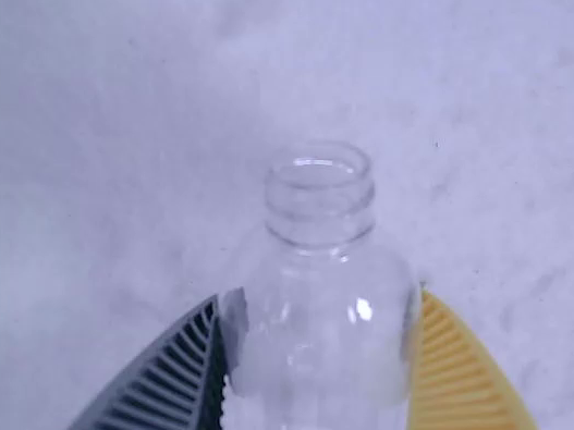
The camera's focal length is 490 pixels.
Less than 10in from the camera: is that where point x=431, y=65 is? Answer: yes
What's the depth of point x=351, y=183 in this frame (inches)? Answer: 6.1in
In this picture, how far from the camera is point x=452, y=297 (inches)? Answer: 6.5in
Is it point x=452, y=415 or point x=452, y=58 that's farther from the camera? Answer: point x=452, y=58
How far is it from point x=41, y=254 over to point x=431, y=65 (inches)? Answer: 5.6in
For the log: distance between point x=452, y=415 and point x=452, y=58 (inches)? Answer: 4.6in
If I'm looking through this camera, how far away is point x=356, y=150 (inches)? Answer: 6.3in
What depth does the camera see point x=41, y=254 at (inches)? Answer: 6.5in
